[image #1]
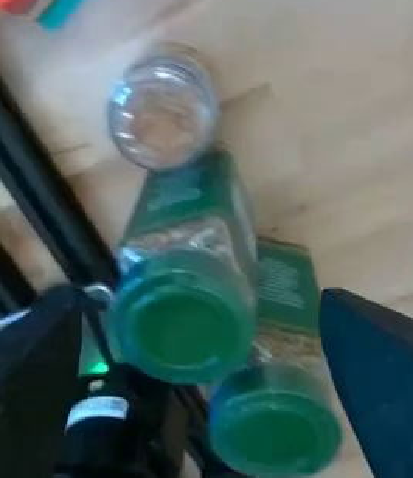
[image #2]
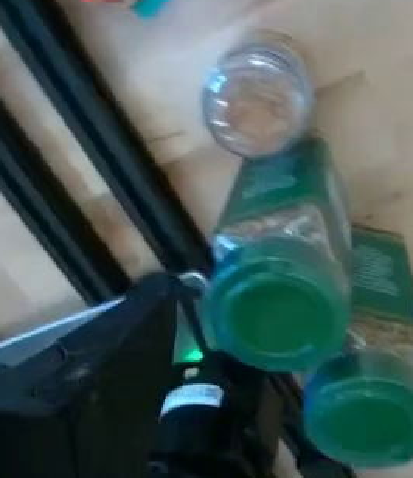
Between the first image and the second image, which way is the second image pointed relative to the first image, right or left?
left
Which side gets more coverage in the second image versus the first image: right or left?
left
